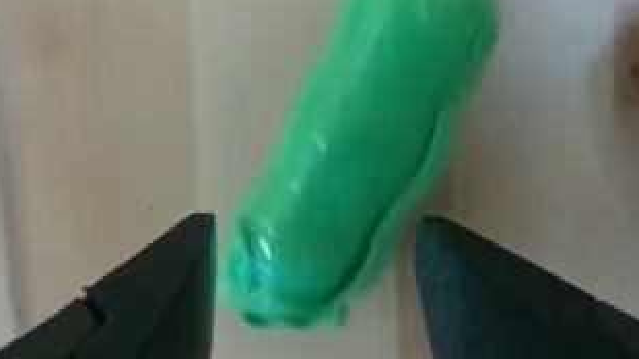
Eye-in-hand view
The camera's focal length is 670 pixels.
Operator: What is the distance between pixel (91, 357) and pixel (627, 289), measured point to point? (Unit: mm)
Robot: 119 mm.
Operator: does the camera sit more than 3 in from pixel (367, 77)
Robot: Yes.
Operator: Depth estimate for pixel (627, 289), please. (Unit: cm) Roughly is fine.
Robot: 15 cm.
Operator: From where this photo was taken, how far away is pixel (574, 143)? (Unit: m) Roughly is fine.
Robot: 0.14 m.
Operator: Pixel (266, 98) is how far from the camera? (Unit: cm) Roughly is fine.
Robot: 15 cm.
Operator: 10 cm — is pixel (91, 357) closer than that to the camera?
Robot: Yes.
